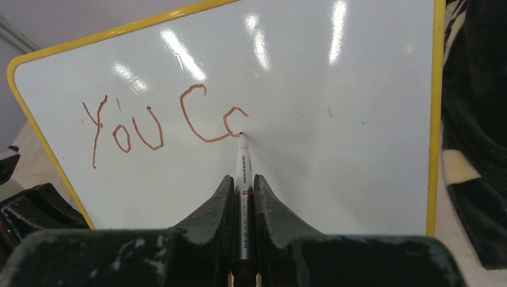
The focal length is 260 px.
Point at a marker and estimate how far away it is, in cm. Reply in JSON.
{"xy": [243, 269], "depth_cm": 8.6}
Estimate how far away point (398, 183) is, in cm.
21.4
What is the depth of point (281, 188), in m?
0.233
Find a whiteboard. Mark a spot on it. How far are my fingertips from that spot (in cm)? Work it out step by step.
Where the fingertips would meet: at (246, 181), depth ≈ 14.9 cm
Whiteboard: at (303, 75), depth ≈ 18.7 cm
Forward = object depth - fingertip depth = 18.7 - 14.9 = 3.8 cm
Right of the fingertips ≈ 4.0 cm
Down from the fingertips ≈ -7.1 cm
Straight-line distance = √(forward² + right² + down²) = √(3.8² + 4.0² + (-7.1)²) = 9.0 cm
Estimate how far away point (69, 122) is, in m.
0.240
